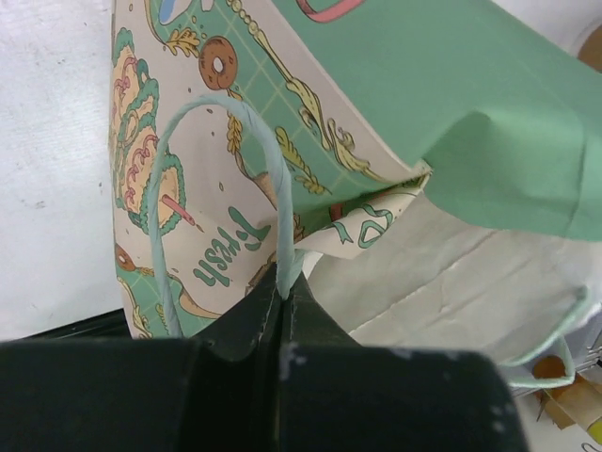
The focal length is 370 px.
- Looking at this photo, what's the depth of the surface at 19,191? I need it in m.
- Looks like 0.309 m.
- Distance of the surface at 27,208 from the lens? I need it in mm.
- It's about 318 mm away.
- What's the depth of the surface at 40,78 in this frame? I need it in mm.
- Somewhere near 272 mm.
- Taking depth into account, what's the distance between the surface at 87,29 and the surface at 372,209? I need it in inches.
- Approximately 10.3 in.
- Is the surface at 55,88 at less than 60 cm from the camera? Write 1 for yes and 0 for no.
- 1
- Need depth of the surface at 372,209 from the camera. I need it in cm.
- 13.1 cm from the camera.
